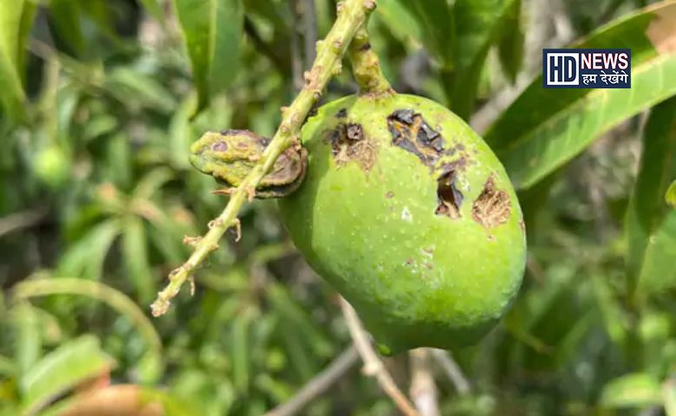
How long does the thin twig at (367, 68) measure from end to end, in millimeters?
21 mm.
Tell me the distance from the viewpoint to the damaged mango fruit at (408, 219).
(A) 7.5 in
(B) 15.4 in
B
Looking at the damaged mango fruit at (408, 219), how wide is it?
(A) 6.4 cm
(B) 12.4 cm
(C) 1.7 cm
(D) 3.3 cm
A
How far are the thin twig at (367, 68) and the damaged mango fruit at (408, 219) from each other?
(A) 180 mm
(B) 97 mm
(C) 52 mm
C
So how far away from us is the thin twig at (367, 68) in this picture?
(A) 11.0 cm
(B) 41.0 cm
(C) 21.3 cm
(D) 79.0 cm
B
